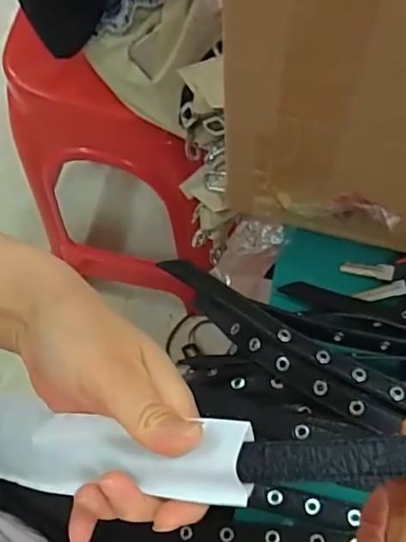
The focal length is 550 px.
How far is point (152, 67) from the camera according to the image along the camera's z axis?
2.351 ft

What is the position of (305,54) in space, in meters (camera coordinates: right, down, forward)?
(0.057, -0.108, 0.327)

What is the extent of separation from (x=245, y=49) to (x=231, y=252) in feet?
0.575

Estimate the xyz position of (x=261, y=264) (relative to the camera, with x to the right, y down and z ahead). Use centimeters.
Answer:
(4.9, 0.0, 46.3)

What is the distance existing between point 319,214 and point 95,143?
53.9 centimetres

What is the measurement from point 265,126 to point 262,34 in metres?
0.065

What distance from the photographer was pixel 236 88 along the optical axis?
14.52 inches

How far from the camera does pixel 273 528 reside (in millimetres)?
348

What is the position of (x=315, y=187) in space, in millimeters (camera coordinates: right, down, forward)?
(83, -55, 420)

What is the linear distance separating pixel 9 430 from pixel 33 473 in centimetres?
3.9

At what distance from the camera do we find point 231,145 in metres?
0.415

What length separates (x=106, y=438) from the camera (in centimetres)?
26.9

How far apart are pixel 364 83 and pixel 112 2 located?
439 mm

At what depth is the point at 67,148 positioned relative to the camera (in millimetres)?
928

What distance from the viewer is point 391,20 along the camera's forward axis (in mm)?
295

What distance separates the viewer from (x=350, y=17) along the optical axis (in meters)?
0.301

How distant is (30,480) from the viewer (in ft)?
0.993
